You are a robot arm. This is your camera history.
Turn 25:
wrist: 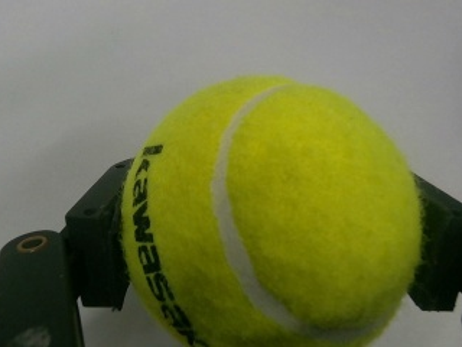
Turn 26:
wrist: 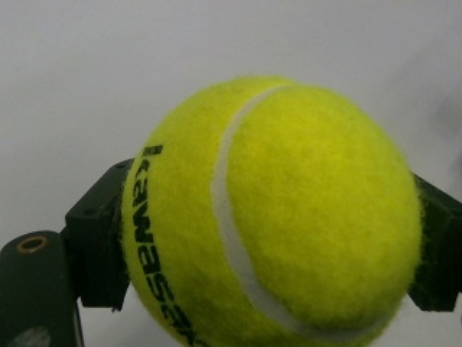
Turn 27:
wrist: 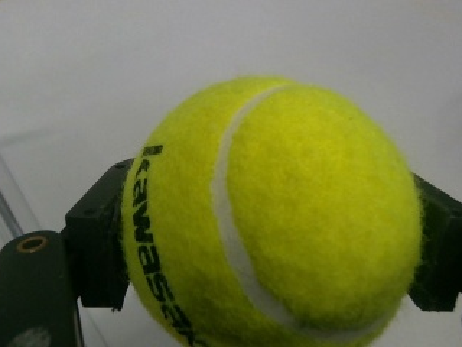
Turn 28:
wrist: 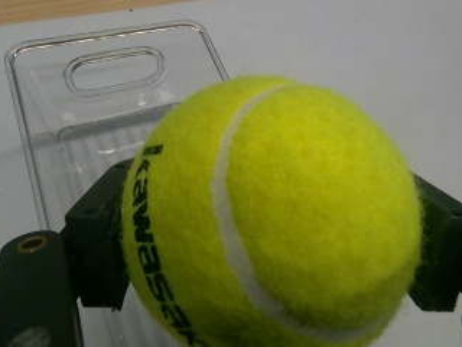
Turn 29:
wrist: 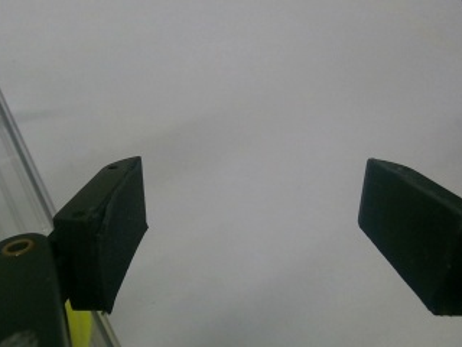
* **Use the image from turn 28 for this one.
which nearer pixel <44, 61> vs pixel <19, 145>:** Pixel <44, 61>
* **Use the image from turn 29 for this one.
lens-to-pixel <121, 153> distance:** 20.8 cm
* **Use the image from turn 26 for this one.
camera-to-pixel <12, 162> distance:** 18.7 cm
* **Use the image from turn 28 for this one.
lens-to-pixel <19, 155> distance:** 20.6 cm
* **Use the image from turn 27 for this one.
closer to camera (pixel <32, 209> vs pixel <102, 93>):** Pixel <32, 209>
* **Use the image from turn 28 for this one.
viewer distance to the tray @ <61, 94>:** 20.2 cm
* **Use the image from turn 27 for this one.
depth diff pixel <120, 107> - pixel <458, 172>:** -6.2 cm
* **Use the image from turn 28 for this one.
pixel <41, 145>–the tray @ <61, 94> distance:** 3.9 cm
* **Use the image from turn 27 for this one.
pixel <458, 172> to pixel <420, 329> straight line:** 14.6 cm
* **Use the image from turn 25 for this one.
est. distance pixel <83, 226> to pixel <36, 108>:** 9.2 cm
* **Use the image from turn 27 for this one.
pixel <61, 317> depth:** 4.9 cm
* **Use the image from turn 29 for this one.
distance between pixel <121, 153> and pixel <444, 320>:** 26.6 cm
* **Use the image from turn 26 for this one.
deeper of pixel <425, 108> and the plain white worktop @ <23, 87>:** Pixel <425, 108>
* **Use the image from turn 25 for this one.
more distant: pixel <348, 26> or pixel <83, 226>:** Pixel <348, 26>
